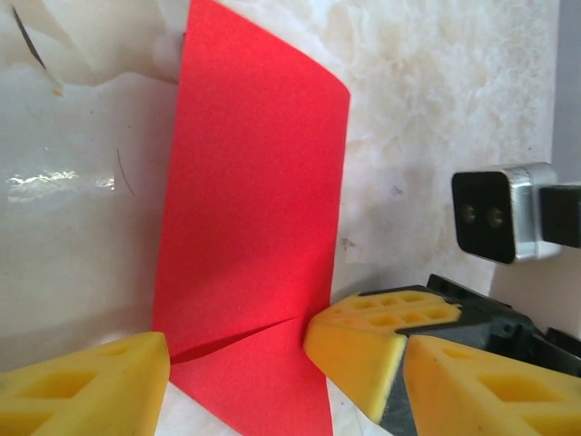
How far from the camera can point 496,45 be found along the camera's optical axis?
30.5 cm

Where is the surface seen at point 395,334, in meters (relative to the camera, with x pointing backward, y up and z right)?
(-0.121, -0.038, 0.038)

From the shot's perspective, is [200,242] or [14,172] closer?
[14,172]

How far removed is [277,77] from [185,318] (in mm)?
92

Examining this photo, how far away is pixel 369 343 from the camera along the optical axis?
0.405 ft

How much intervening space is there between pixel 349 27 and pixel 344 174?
0.07 m

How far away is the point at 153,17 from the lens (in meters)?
0.10

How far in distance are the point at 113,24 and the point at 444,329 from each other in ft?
0.46

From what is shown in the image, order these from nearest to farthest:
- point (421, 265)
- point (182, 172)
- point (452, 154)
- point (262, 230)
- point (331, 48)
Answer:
1. point (182, 172)
2. point (262, 230)
3. point (331, 48)
4. point (421, 265)
5. point (452, 154)

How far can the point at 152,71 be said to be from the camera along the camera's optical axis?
0.341ft

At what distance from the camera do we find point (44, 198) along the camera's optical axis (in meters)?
0.09

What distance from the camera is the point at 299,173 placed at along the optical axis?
0.14 meters

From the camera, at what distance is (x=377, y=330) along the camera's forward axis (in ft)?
0.41

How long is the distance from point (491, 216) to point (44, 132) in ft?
0.53

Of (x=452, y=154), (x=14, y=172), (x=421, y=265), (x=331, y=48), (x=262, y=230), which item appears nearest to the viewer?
(x=14, y=172)

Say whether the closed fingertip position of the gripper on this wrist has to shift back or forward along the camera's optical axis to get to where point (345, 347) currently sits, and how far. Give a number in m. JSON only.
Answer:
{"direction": "forward", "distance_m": 0.037}

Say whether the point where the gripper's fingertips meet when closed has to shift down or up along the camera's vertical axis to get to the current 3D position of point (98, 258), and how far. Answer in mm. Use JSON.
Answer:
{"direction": "up", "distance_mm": 24}

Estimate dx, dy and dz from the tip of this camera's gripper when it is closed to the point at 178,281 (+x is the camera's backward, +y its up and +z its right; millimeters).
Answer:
(-19, 15, -34)

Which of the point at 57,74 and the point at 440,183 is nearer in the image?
the point at 57,74

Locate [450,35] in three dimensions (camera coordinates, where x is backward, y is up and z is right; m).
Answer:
(-0.241, 0.126, 0.113)

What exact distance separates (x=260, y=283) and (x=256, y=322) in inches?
0.58

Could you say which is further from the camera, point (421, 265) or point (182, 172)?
point (421, 265)

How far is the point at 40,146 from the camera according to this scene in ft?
0.28

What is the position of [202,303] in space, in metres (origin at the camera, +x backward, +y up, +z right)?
(-0.119, -0.028, -0.027)

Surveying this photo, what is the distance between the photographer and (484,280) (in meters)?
0.33

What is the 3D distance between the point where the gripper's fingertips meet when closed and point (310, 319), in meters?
0.06

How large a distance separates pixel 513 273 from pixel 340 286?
78mm
